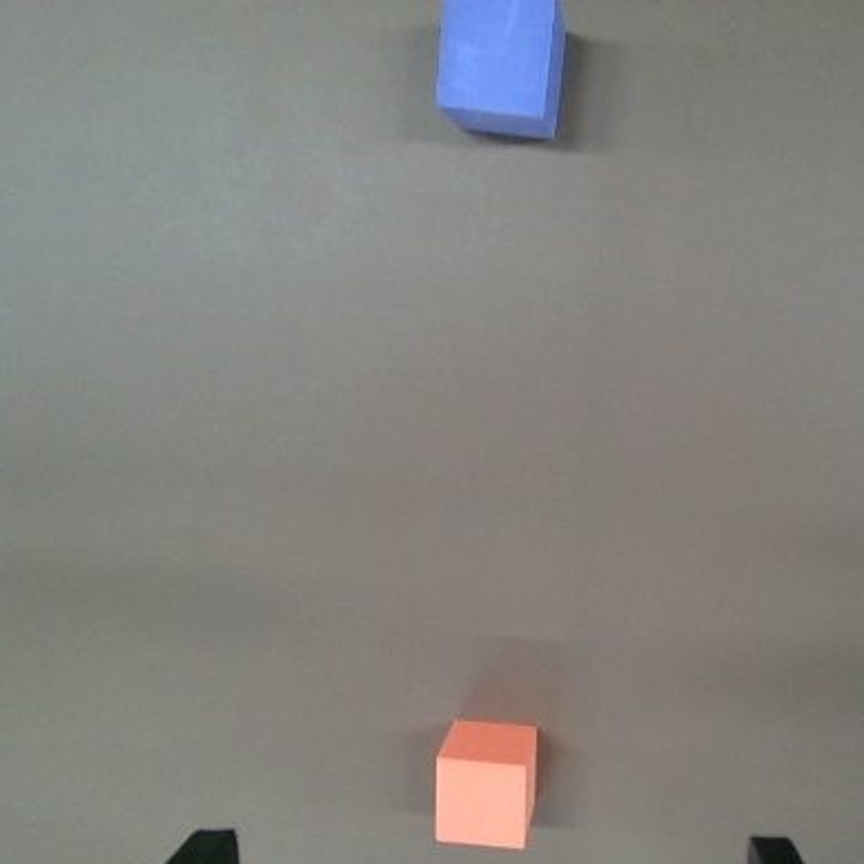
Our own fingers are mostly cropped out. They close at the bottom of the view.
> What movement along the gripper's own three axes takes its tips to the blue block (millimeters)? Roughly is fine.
left by 17 mm / up by 286 mm / forward by 326 mm
